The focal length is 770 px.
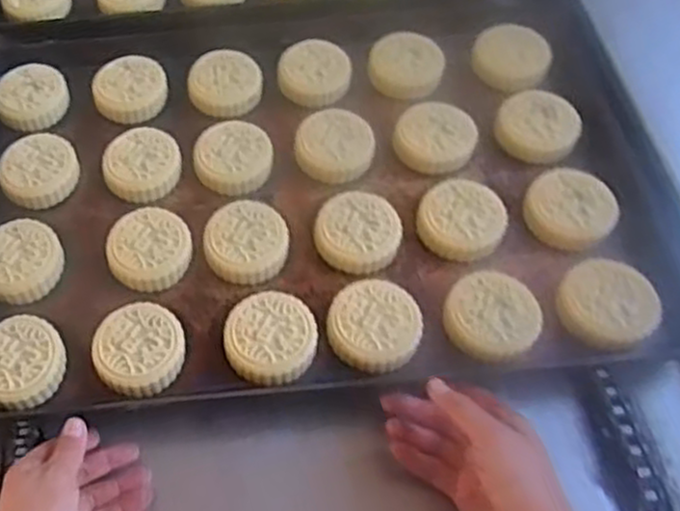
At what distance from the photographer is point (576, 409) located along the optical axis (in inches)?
25.59

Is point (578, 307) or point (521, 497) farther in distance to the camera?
point (578, 307)

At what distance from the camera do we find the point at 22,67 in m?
0.729

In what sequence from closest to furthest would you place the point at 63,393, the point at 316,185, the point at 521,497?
the point at 521,497 < the point at 63,393 < the point at 316,185

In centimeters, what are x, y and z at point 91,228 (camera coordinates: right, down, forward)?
(-22.5, -2.4, 67.0)

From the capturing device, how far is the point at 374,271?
0.658 metres

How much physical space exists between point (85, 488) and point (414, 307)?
11.31 inches

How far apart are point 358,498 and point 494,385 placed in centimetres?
14.6

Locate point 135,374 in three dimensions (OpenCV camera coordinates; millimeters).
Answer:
(-156, 91, 570)

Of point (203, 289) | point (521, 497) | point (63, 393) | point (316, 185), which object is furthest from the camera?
point (316, 185)

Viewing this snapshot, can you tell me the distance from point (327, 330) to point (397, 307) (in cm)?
5.8

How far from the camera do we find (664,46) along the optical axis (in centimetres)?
86.5

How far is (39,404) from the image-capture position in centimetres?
57.3

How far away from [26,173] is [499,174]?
435mm

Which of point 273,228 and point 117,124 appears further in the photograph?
point 117,124

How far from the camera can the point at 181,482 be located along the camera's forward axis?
59.5 cm

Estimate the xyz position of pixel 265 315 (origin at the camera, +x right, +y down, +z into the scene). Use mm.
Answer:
(-61, 47, 609)

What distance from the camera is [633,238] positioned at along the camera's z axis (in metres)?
0.716

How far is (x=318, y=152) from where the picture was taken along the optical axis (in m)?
0.712

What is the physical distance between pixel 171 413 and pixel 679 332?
0.410m

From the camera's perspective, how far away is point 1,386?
1.815ft

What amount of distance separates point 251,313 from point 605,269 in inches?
11.32
